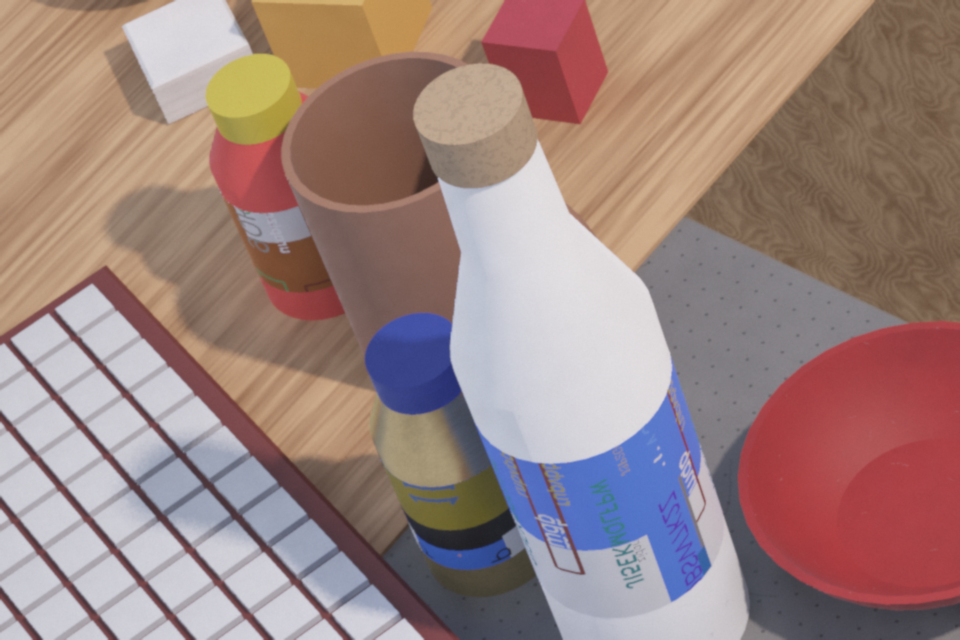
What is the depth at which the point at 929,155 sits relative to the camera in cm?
175.9

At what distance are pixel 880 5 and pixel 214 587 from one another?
717 mm

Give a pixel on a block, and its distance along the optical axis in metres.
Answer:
(185, 51), 1.254 metres

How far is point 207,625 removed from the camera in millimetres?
1071

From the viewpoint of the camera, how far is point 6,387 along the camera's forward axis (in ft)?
3.829

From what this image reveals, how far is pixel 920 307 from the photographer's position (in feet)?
6.172

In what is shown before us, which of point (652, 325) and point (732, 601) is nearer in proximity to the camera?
point (652, 325)

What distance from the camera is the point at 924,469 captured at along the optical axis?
105.7 centimetres

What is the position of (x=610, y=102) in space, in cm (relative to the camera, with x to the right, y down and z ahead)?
(4.7, -7.9, 120.8)

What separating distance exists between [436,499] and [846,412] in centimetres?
13.6

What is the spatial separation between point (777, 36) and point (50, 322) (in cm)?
28.1

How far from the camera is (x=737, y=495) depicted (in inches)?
42.33

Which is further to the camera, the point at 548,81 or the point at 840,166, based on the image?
the point at 840,166

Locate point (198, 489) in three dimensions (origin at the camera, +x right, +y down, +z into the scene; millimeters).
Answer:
(-94, 57, 1113)

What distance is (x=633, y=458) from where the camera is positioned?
95.5 cm

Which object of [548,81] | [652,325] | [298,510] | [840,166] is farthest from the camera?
[840,166]

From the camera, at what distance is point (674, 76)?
120.9 centimetres

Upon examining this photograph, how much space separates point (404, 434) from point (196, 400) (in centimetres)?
13.6
